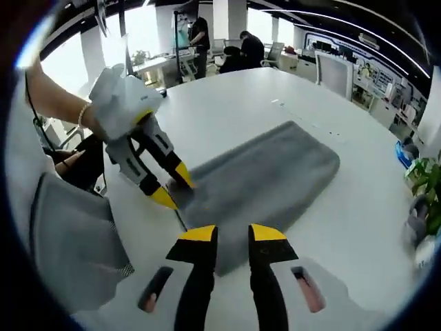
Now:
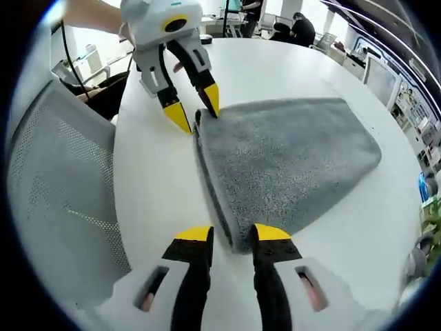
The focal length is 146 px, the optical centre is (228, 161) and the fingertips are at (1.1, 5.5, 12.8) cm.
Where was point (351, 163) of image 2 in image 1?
[304, 185]
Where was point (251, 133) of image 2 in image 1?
[214, 190]
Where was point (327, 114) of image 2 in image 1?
[278, 145]
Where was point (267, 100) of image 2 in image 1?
[224, 152]
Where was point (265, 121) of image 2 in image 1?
[224, 175]
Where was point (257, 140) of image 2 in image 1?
[219, 195]
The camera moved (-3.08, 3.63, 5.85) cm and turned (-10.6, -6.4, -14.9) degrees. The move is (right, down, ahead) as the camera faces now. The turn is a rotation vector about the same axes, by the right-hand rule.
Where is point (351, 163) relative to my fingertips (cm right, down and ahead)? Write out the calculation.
In image 1: (304, 185)
Lens distortion: too large to triangulate
Depth by eye ≈ 16.8 cm
Right of the camera ≈ 19.1 cm
Down from the camera ≈ 0.4 cm
From the fingertips = (right, down, depth) − fingertips = (19.1, 0.4, 16.8) − (1.1, 5.5, 12.8) = (18.0, -5.1, 4.0) cm
Would the fingertips close on that exact spot? no
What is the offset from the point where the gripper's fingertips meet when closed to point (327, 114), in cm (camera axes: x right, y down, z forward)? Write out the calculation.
In image 1: (278, 145)
Lens distortion: too large to triangulate
Depth by eye ≈ 22.3 cm
Right of the camera ≈ 19.0 cm
Down from the camera ≈ -9.1 cm
From the fingertips = (right, down, depth) − fingertips = (19.0, -9.1, 22.3) − (1.1, 5.5, 12.8) = (17.9, -14.6, 9.5) cm
Would the fingertips close on that exact spot? no
